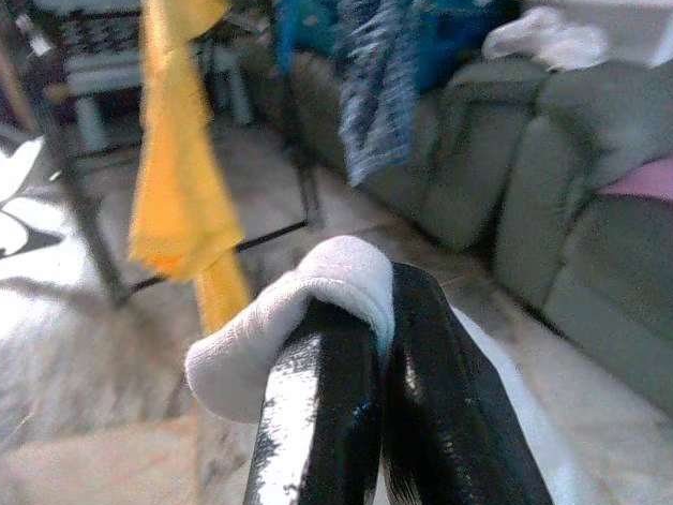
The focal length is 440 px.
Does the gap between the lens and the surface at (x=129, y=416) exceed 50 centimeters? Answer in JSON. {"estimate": true}
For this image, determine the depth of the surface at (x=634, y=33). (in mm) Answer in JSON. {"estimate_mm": 865}
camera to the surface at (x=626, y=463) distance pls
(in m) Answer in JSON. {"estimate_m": 0.837}
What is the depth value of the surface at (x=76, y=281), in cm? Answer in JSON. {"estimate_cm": 109.8}
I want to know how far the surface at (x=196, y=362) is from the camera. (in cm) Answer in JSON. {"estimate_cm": 8.4}
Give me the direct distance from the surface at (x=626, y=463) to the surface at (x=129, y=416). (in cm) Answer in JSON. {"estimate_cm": 97.3}
